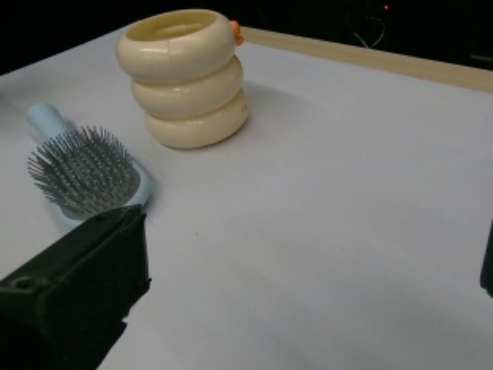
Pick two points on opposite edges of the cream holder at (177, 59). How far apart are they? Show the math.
Real size ≈ 9.6 cm
Opposite edges: (132, 88), (242, 69)
Size in the image = sqrt((242 - 132)^2 + (88 - 69)^2) = 112 px
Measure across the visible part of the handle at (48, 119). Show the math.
Real size ≈ 2.7 cm
Opposite edges: (37, 129), (58, 112)
Size in the image = sqrt((58 - 37)^2 + (129 - 112)^2) = 27 px
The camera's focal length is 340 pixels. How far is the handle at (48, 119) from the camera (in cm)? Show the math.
Distance from the camera = focal length * real size / size in the image = 340 * 2.7 / 27 = 34.0 cm
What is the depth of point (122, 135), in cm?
36.0
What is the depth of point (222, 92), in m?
0.30
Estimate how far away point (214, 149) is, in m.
0.32
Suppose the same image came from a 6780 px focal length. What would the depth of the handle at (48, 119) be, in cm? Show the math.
Distance from the camera = focal length * real size / size in the image = 6780 * 2.7 / 27 = 678.0 cm
